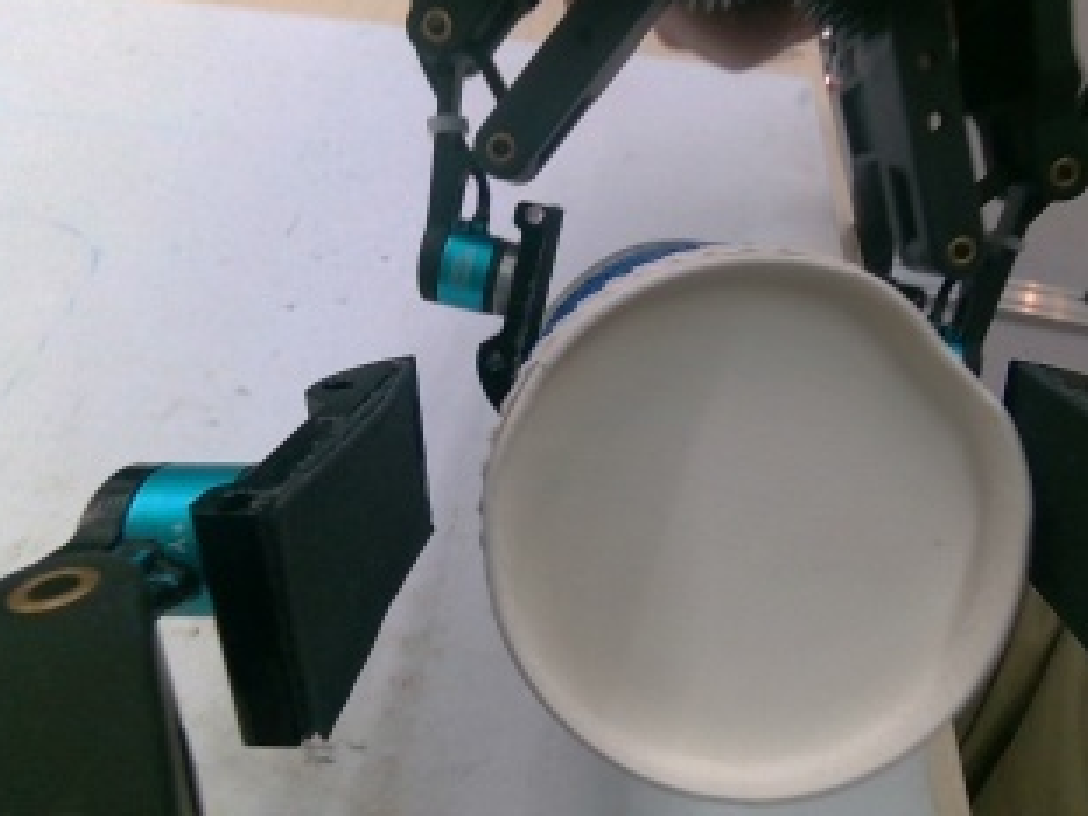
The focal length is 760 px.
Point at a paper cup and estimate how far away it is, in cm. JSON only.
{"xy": [760, 509], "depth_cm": 9.1}
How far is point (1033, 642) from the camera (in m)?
0.319
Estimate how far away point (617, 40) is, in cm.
12.4
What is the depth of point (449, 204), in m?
0.137
